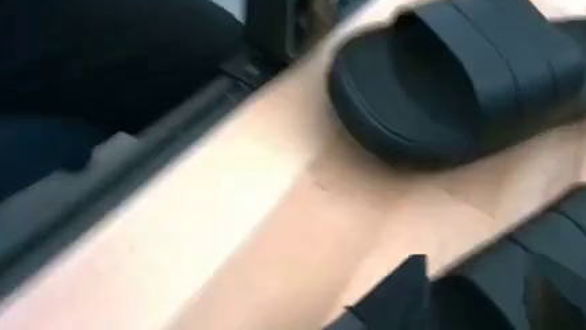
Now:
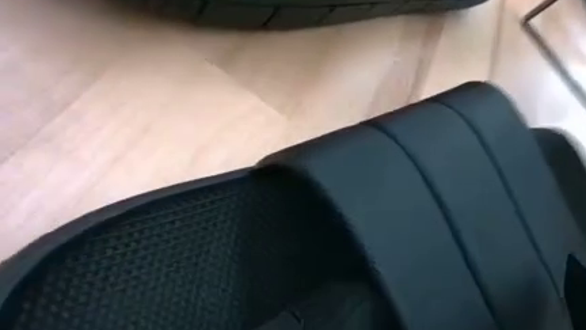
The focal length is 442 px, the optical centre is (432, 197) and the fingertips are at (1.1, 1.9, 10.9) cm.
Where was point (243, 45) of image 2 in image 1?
[460, 173]
